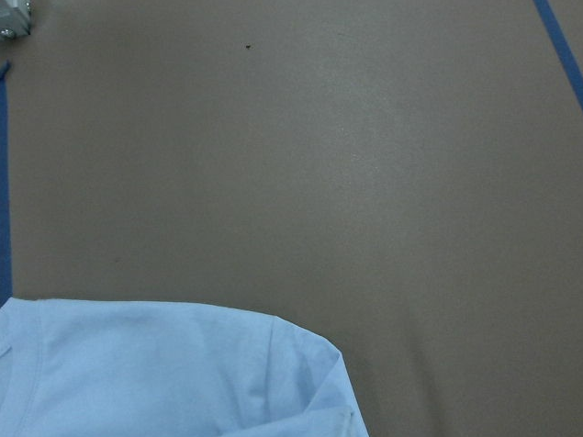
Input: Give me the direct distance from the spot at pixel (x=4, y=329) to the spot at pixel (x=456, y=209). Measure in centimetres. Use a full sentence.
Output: In the real scene, the spot at pixel (x=4, y=329) and the spot at pixel (x=456, y=209) are separated by 29.5 centimetres, point to point.
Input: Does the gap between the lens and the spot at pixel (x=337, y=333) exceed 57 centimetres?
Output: No
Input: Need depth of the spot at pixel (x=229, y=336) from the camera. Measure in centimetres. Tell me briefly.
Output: The depth of the spot at pixel (x=229, y=336) is 25.6 centimetres.
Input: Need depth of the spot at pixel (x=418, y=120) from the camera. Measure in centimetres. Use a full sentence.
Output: The spot at pixel (x=418, y=120) appears at a camera distance of 28.8 centimetres.
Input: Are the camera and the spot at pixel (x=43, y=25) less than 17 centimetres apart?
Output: No
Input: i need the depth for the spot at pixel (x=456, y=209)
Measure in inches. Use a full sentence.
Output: Along the camera's viewing axis, the spot at pixel (x=456, y=209) is 10.6 inches out.
